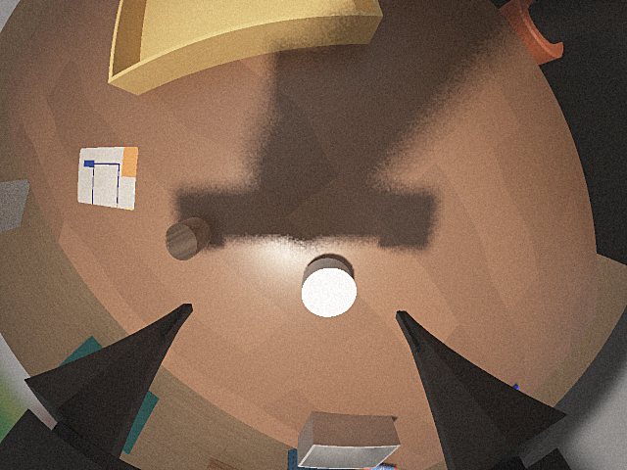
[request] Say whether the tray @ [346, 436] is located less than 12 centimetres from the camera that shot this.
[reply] No.
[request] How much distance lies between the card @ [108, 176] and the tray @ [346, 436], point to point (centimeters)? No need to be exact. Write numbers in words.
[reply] Thirty-five centimetres.
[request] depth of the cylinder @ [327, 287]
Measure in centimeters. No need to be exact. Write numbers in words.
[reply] Seventeen centimetres.
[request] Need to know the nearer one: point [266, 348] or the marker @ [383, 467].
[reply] Point [266, 348].
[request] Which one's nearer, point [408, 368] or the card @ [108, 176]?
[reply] The card @ [108, 176].
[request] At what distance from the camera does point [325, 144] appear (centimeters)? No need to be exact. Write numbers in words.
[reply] Seventeen centimetres.
